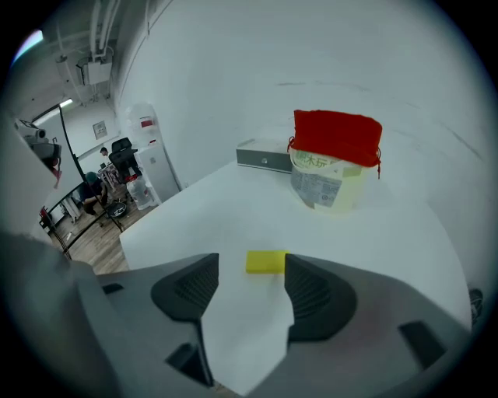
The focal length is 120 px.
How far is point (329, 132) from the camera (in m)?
0.15
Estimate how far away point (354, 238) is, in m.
0.16
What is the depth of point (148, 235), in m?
0.20
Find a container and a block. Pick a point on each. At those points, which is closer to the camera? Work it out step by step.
Container: at (334, 168), depth ≈ 16.4 cm
Block: at (266, 263), depth ≈ 14.2 cm
Comparison: 14.2 < 16.4
Answer: block
